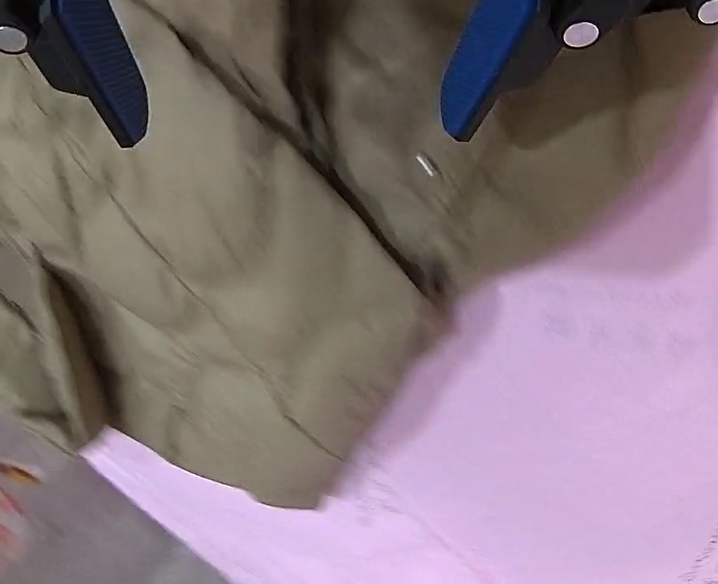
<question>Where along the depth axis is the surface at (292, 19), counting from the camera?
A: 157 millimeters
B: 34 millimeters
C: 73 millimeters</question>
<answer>A</answer>
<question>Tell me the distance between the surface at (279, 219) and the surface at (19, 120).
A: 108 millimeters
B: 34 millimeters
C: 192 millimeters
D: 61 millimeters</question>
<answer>C</answer>
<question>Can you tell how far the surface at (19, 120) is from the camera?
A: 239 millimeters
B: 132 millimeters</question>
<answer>A</answer>
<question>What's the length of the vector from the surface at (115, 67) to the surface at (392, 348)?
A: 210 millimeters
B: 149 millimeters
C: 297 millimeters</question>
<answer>B</answer>
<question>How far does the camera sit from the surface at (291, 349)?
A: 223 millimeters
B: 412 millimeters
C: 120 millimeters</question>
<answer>A</answer>
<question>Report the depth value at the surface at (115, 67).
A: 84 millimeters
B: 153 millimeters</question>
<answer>A</answer>
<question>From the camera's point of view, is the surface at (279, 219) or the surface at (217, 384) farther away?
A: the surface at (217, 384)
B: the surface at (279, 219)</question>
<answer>A</answer>
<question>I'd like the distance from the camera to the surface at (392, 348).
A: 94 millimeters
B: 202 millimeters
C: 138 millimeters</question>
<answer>B</answer>
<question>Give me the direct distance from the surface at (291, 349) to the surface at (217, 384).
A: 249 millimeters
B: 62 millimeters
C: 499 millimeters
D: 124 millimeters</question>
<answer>B</answer>
